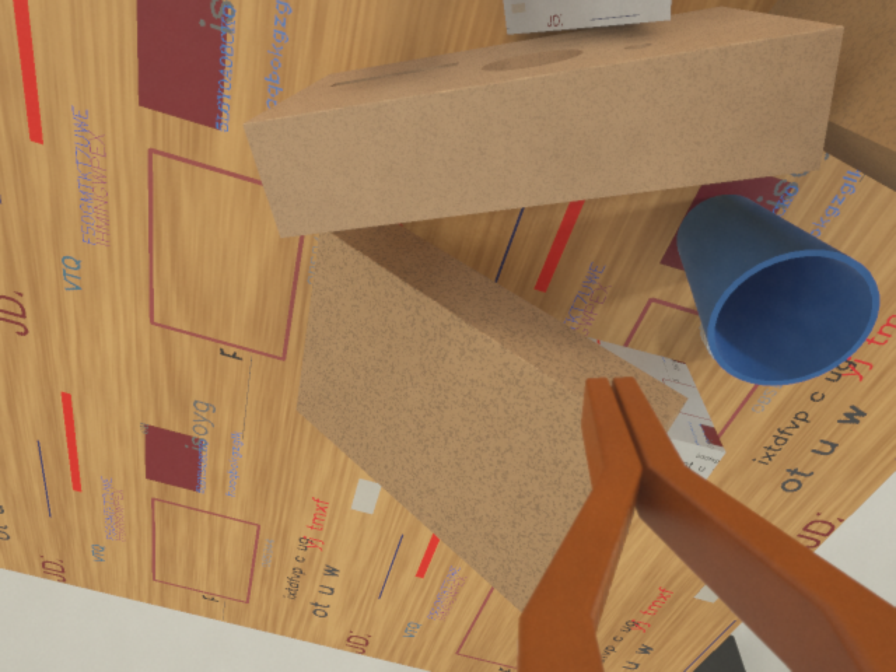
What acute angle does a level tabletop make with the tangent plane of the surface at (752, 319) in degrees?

84 deg

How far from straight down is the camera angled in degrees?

33 deg

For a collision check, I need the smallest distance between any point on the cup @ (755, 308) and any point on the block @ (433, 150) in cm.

4.2 centimeters

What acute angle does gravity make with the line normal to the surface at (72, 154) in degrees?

0 deg

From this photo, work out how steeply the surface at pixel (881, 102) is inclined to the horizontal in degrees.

90 deg

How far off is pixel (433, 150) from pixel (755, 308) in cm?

21.5 centimeters

